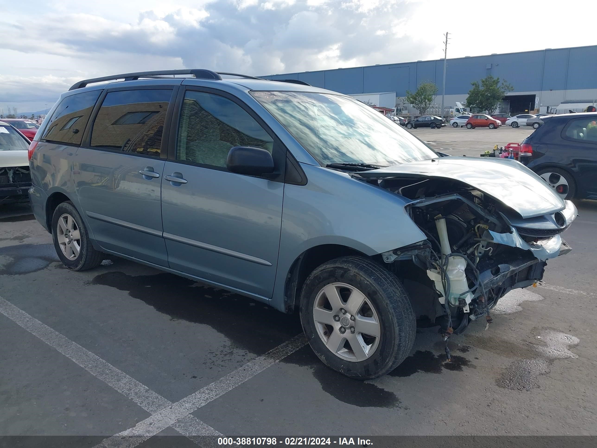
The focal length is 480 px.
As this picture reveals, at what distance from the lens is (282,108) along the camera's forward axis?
3.54 meters

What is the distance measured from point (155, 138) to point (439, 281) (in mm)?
2555

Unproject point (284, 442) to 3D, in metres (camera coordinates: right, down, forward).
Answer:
(-0.07, 1.13, 2.47)

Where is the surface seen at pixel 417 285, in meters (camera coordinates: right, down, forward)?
(0.77, 0.40, 3.09)

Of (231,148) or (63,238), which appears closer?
(231,148)

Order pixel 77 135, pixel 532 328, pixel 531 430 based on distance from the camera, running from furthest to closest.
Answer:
pixel 77 135
pixel 532 328
pixel 531 430

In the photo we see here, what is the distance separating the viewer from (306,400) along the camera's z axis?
2.83 metres

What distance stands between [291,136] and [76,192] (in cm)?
259

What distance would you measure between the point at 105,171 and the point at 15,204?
20.9 feet

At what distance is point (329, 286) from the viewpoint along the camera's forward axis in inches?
119

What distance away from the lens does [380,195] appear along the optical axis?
114 inches

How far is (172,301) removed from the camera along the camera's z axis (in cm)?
434

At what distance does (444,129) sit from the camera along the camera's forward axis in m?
46.2

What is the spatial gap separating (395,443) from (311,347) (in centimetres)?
91

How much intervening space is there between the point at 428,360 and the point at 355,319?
73 cm

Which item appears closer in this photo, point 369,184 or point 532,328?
point 369,184

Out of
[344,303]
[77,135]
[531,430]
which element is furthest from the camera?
[77,135]

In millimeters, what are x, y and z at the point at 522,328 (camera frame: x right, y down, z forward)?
(1776, 827, 3783)

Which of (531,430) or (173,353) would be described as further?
(173,353)

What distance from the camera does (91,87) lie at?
16.1 feet

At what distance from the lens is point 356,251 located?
3.06m

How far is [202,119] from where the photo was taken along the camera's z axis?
3.75 meters

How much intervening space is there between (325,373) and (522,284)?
5.33 ft
